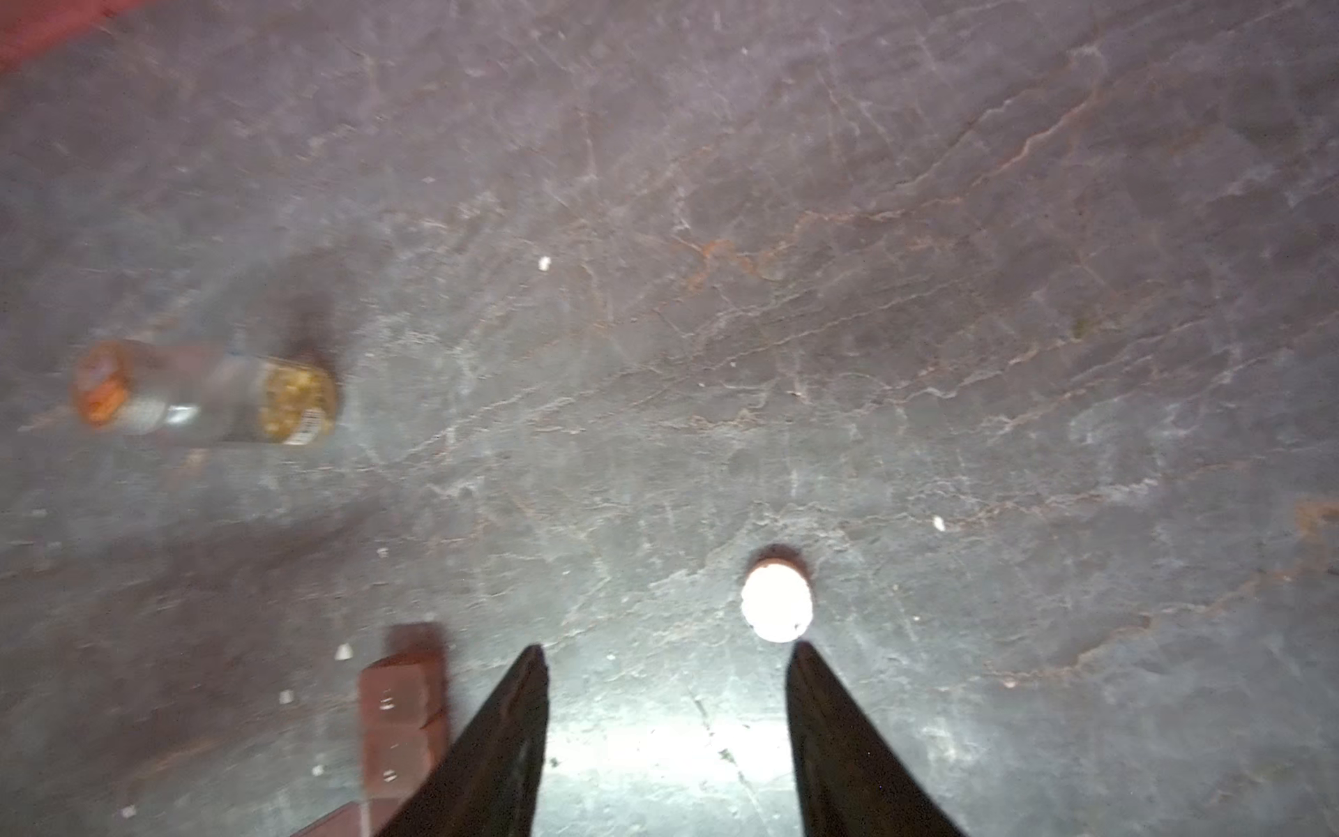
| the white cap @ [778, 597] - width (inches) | 1.2 |
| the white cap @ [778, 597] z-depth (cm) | 21.1 |
